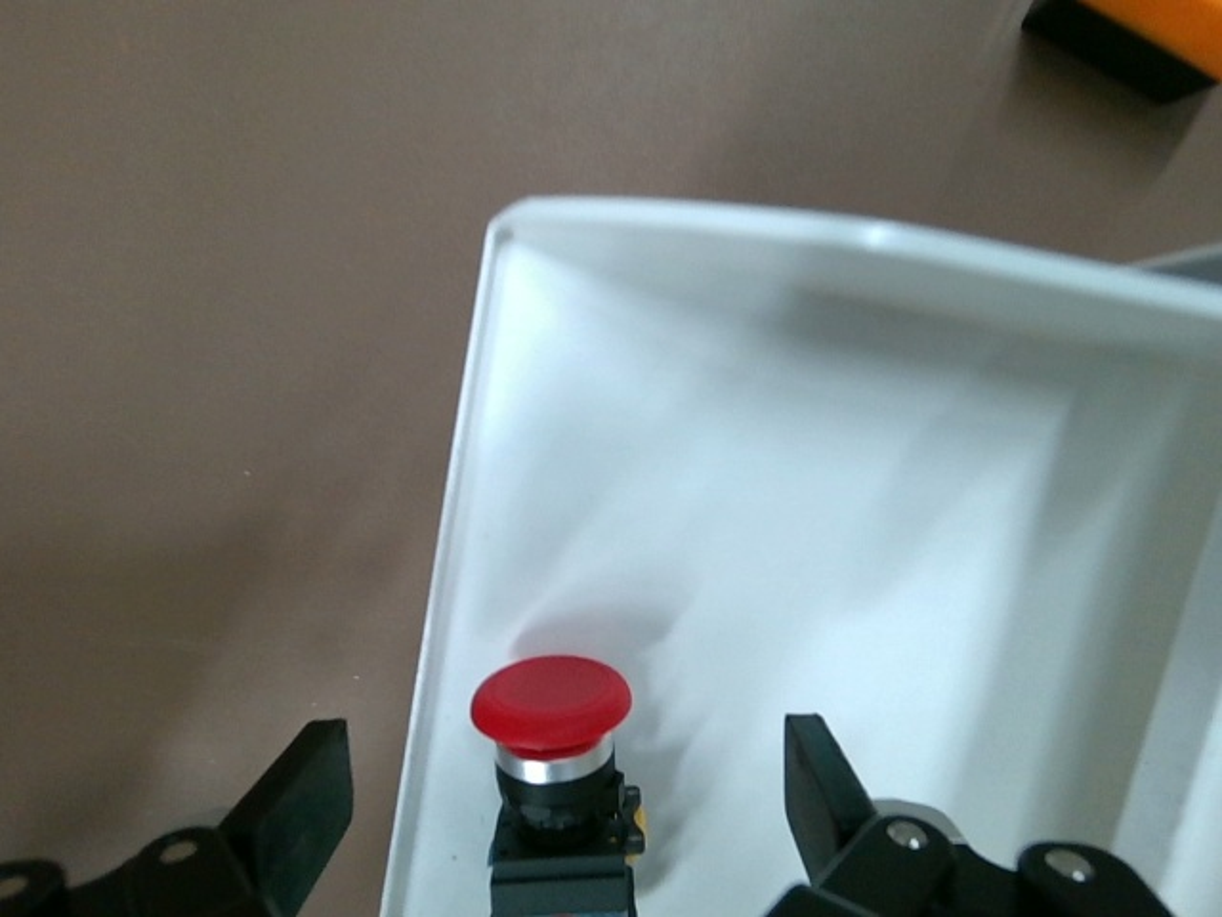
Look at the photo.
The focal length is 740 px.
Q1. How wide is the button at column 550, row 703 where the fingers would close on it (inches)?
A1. 1.1

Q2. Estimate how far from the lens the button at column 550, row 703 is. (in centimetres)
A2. 18.2

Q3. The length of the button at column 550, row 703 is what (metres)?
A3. 0.040

